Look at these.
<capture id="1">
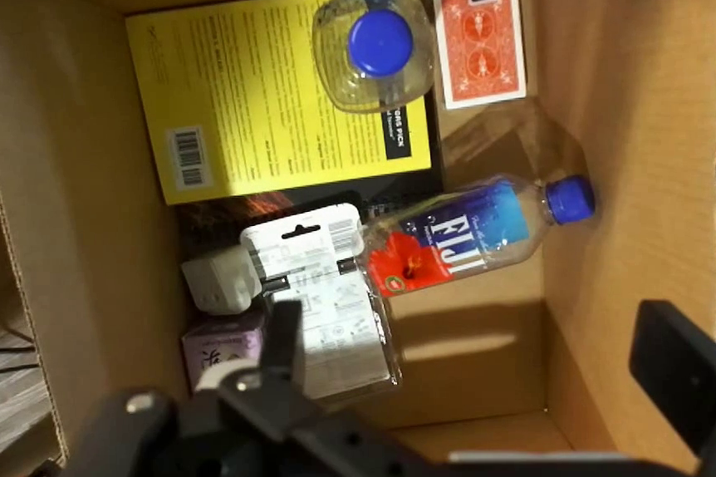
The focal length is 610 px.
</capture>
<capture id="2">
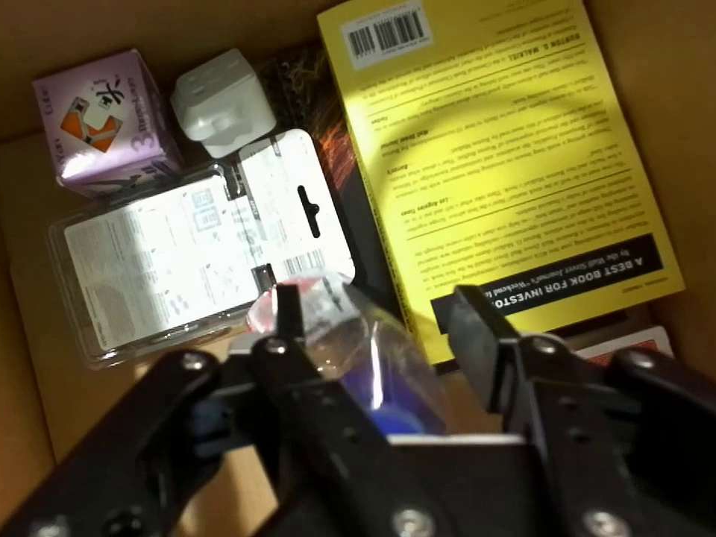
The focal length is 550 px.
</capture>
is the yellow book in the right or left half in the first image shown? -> left
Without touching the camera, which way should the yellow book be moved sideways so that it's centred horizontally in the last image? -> left
